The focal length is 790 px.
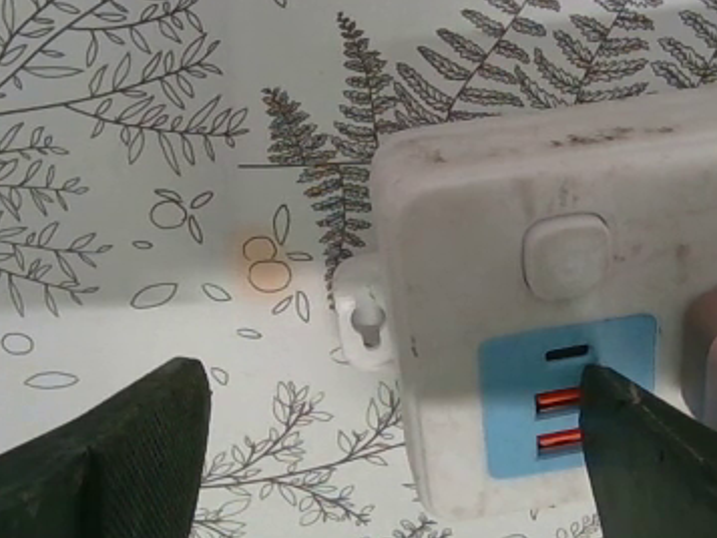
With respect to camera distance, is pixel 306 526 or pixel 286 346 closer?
pixel 286 346

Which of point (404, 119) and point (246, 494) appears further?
point (246, 494)

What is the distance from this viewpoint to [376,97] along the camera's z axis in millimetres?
152

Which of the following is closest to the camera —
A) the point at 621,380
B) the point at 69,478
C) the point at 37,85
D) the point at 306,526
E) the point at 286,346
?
the point at 69,478

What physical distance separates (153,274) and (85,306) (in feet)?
0.054

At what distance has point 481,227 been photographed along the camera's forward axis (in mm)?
132

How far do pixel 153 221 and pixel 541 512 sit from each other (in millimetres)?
123

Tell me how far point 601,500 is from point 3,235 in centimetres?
12.4

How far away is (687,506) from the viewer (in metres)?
0.089

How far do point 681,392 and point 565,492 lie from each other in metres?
0.032

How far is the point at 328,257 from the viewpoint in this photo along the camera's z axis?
166mm

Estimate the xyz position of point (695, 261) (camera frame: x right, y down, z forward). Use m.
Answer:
(0.060, -0.001, 0.138)

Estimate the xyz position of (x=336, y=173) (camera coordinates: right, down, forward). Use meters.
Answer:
(-0.004, -0.019, 0.158)

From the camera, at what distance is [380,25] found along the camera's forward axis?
14.6 centimetres

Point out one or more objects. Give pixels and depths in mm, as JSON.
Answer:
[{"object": "power strip", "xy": [653, 175], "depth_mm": 130}, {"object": "bench", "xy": [51, 99], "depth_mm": 148}]

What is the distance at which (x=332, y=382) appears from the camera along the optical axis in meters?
0.181

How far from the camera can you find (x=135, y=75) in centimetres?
14.7

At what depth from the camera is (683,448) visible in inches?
3.76
